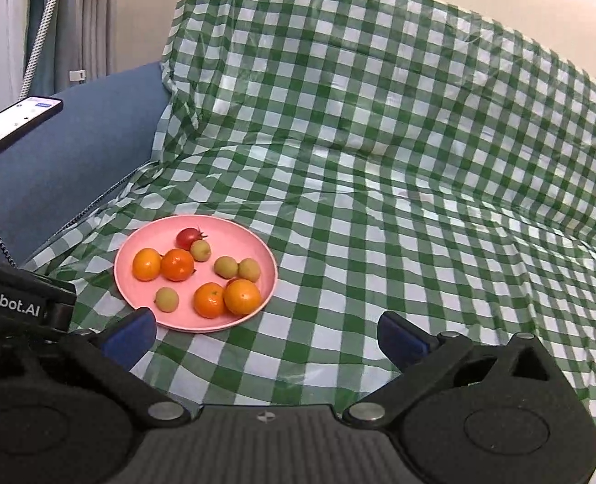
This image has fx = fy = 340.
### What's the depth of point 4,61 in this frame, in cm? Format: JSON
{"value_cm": 68.5}

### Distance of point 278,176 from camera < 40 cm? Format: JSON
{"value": false}

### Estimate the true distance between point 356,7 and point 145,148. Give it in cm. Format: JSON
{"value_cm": 55.1}

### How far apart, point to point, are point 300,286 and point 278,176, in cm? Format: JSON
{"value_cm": 28.2}

